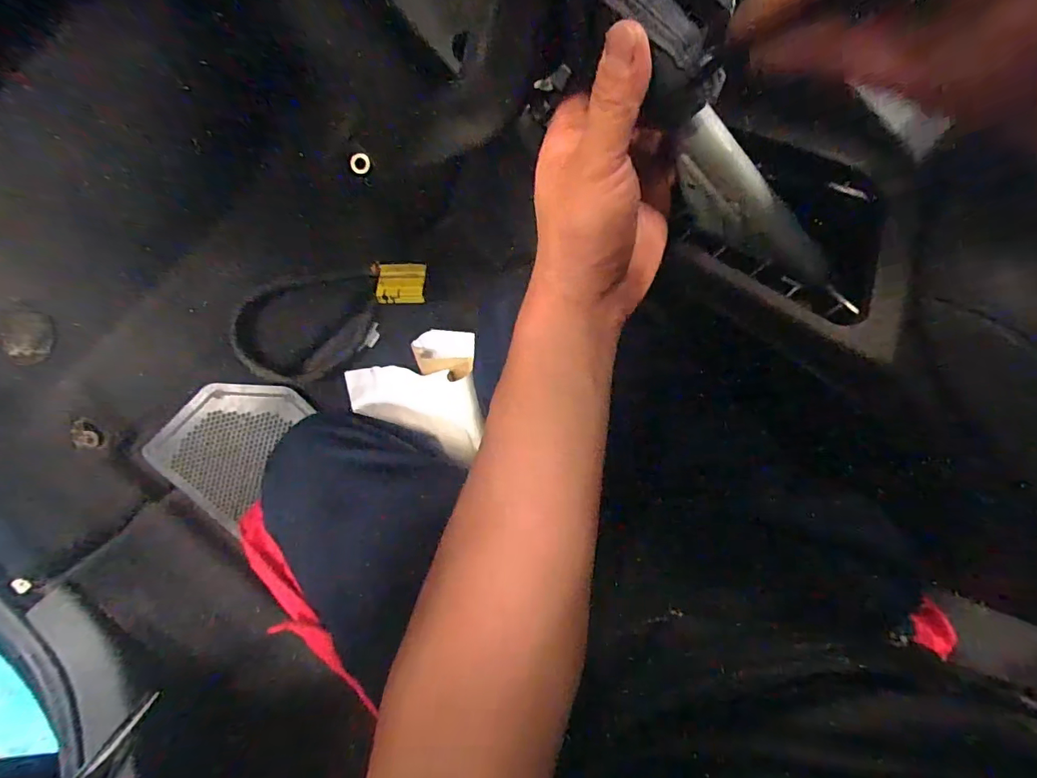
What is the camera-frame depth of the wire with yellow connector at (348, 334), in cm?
52.8
